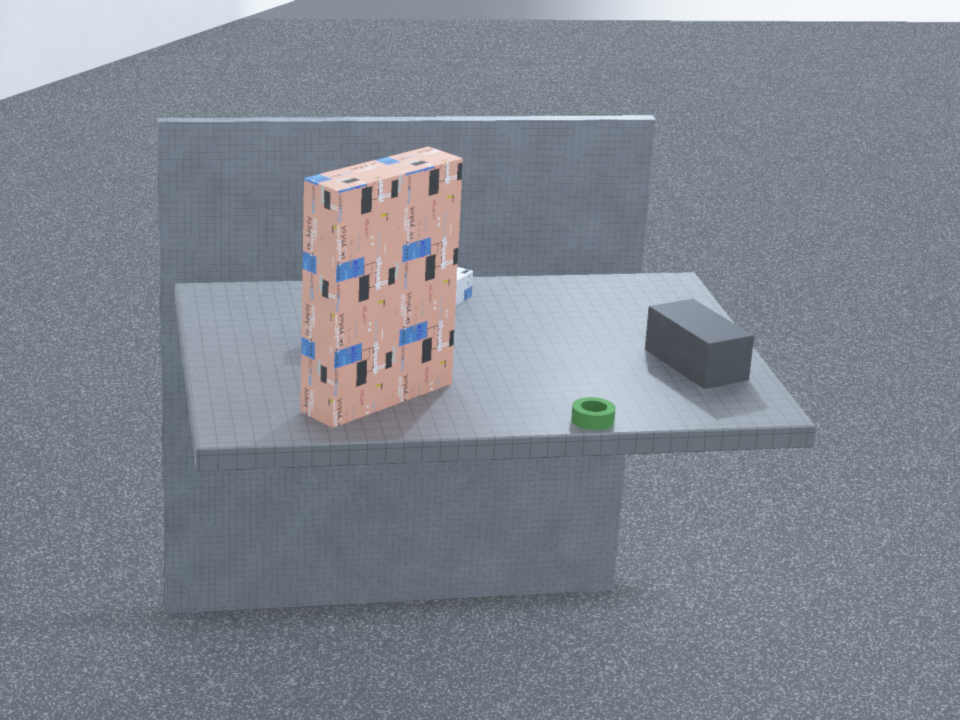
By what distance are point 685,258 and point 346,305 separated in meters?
2.72

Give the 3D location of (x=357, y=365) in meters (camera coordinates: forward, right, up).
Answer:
(2.269, -0.142, -0.006)

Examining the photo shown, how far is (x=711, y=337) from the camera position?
2421 millimetres

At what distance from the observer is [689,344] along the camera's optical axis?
244.0 centimetres

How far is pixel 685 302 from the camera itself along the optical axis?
2.52 meters

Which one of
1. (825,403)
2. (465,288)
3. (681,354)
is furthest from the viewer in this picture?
(825,403)

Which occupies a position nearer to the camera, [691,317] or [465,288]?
[691,317]

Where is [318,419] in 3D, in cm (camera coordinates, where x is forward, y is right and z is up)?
(228.6, -18.8, -6.9)

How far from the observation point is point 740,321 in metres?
4.49

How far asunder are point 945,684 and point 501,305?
1.04 metres

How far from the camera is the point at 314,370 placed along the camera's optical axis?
2.27 metres

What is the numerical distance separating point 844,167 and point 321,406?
3.61 m

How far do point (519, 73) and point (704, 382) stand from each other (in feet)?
13.36

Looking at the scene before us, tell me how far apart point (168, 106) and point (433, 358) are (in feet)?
12.00

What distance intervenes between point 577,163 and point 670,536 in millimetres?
826

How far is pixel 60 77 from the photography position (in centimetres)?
604.1

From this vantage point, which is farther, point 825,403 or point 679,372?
point 825,403

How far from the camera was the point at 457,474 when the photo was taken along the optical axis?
3.20m

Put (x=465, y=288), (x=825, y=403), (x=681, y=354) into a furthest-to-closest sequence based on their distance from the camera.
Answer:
(x=825, y=403) → (x=465, y=288) → (x=681, y=354)

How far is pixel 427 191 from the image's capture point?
226.2 cm

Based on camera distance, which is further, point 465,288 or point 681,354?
point 465,288

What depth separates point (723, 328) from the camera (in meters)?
2.45

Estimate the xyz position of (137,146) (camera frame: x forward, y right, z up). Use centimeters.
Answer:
(546.5, -95.4, 59.5)
